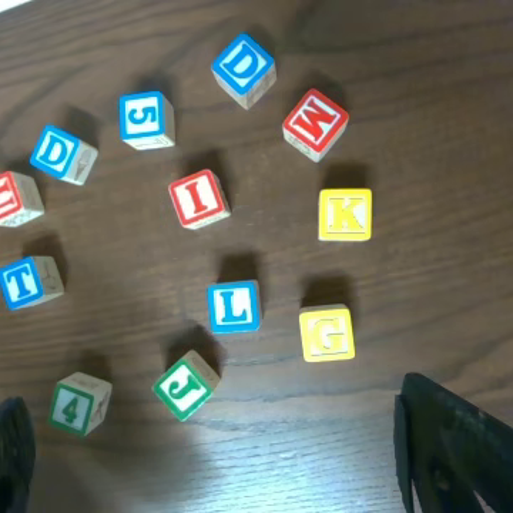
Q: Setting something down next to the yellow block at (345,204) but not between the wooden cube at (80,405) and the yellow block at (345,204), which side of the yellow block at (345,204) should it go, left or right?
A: right
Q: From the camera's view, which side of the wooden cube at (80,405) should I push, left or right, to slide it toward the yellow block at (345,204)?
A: left
